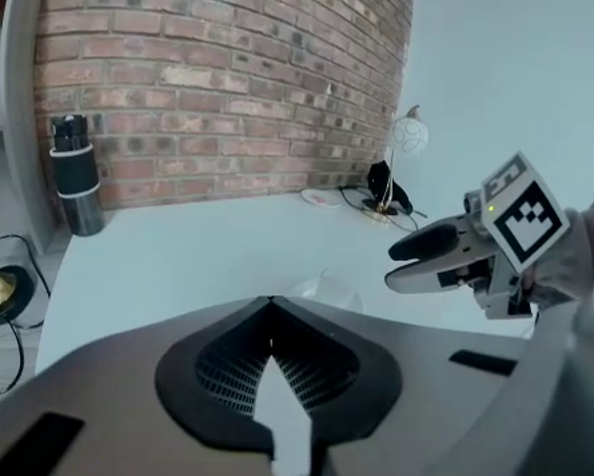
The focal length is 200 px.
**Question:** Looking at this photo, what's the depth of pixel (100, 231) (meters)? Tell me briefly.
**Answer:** 0.331 metres or so.

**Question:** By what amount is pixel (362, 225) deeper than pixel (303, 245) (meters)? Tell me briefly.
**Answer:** 0.165 metres farther.

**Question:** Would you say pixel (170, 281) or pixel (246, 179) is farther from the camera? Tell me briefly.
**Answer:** Pixel (246, 179), by depth.

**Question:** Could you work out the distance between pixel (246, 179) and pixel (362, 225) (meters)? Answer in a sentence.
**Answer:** My estimate is 0.407 metres.

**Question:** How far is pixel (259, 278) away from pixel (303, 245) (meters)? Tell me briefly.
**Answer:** Around 0.160 metres.

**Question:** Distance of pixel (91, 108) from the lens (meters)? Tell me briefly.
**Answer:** 0.245 metres or so.

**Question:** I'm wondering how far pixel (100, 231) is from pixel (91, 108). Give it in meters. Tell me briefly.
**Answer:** Straight line: 0.284 metres.

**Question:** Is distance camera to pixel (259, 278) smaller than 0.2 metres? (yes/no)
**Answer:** no

